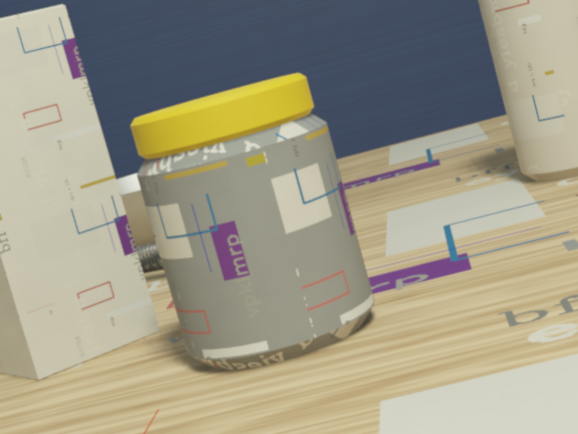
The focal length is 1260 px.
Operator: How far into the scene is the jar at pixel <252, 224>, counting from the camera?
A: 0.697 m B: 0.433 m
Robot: B
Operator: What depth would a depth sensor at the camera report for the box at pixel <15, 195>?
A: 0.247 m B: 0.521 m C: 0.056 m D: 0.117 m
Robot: B
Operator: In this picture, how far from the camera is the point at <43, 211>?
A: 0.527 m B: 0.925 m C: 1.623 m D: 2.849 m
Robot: A
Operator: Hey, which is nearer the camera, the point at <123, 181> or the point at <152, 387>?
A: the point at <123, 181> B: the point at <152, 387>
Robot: B
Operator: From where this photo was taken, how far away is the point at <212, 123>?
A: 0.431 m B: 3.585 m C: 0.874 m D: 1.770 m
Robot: A
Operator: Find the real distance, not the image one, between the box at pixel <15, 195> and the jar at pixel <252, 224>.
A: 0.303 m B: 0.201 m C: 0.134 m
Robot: C
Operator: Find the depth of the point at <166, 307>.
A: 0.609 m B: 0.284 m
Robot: A
